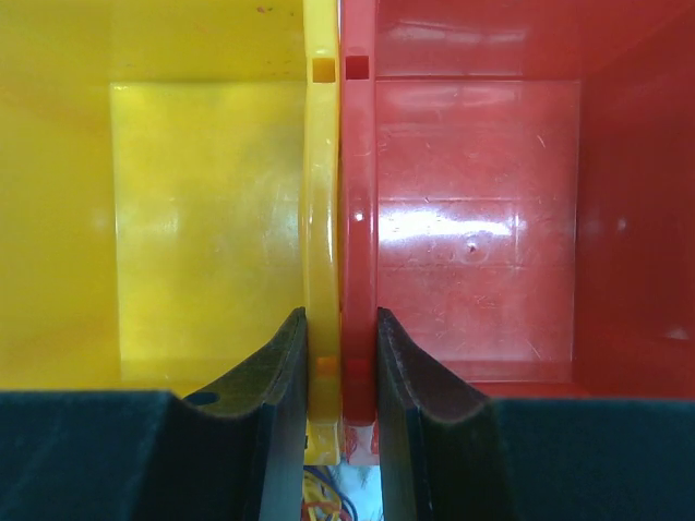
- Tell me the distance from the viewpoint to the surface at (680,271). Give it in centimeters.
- ~15.3 centimeters
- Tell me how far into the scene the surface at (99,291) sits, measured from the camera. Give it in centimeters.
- ~19.3 centimeters
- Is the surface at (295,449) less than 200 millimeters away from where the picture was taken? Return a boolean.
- true
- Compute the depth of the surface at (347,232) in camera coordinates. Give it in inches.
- ~4.9 inches
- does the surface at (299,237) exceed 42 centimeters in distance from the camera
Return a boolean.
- false
